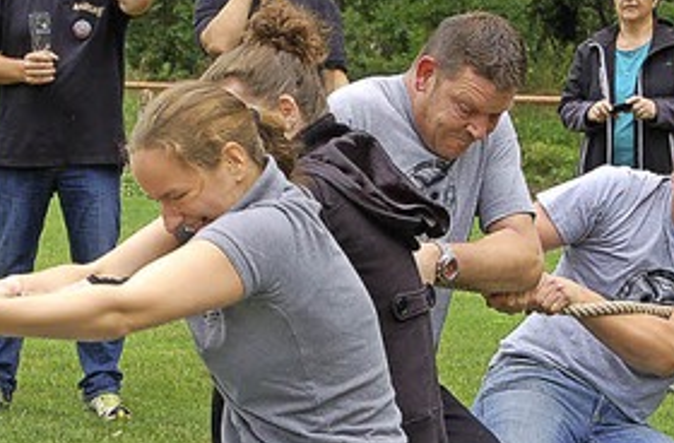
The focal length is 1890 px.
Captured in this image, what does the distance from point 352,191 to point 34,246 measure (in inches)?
172

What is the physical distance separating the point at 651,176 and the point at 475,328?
5.91 m

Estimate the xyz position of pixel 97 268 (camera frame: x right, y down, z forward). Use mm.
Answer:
(-507, 100, 4036)

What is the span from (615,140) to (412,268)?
17.8 feet

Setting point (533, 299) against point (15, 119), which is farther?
point (15, 119)

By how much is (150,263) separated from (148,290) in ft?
1.54

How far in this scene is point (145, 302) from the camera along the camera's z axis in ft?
10.6

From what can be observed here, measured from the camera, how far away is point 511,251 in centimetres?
471

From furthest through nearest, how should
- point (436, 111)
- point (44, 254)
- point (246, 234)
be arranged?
1. point (44, 254)
2. point (436, 111)
3. point (246, 234)

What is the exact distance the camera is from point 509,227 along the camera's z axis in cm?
489

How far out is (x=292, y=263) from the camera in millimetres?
3417

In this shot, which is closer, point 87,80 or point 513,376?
point 513,376

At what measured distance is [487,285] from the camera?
468 cm

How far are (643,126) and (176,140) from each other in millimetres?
5931

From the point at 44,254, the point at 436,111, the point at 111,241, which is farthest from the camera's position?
the point at 44,254

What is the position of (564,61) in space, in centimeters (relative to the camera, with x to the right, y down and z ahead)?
(320, -225, 2668)

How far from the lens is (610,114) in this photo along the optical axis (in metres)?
9.19

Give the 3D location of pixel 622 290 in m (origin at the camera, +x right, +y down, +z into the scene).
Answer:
(0.76, 0.18, 5.04)

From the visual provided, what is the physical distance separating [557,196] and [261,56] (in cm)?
124

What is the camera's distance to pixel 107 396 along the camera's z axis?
8073 millimetres

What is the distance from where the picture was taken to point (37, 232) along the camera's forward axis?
8.01m

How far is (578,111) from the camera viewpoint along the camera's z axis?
9294 millimetres

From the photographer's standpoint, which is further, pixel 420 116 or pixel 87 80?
pixel 87 80
